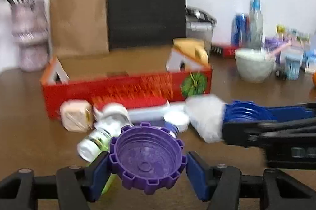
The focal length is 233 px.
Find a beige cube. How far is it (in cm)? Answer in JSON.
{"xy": [74, 115], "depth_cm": 35.4}
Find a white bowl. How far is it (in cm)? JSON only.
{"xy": [255, 65], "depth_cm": 55.1}
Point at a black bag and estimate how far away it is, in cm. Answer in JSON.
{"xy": [147, 8], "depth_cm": 70.4}
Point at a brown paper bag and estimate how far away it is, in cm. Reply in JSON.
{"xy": [79, 23], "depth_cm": 72.4}
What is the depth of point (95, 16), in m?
0.72
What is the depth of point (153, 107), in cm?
39.0
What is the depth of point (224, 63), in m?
0.74
